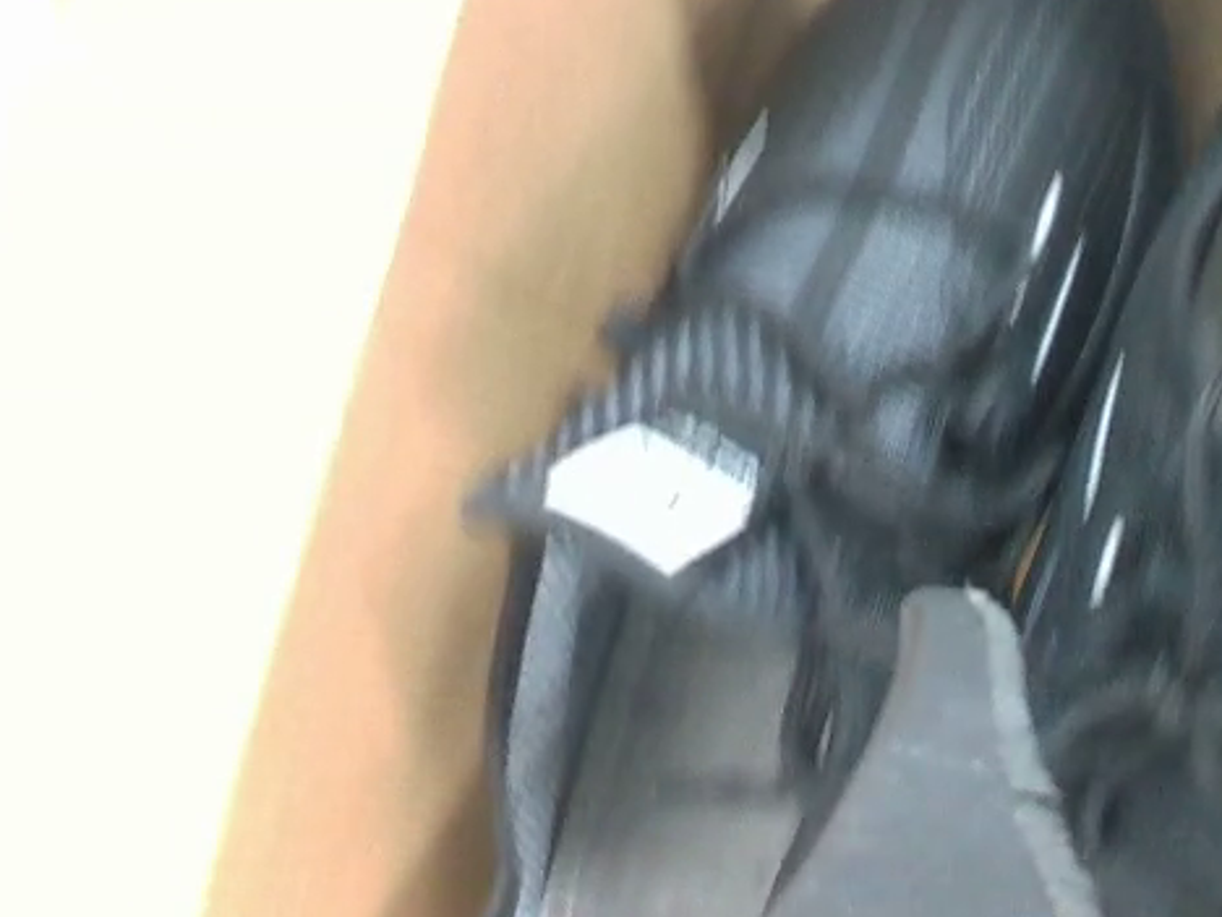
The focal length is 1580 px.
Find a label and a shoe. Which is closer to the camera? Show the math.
Label: at (672, 495), depth ≈ 26.0 cm
Shoe: at (839, 411), depth ≈ 29.2 cm
Comparison: 26.0 < 29.2
Answer: label
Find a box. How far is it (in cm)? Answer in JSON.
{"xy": [426, 11], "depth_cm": 28.1}
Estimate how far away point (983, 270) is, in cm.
31.0
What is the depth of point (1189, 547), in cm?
26.6
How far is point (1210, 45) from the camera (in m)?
0.357
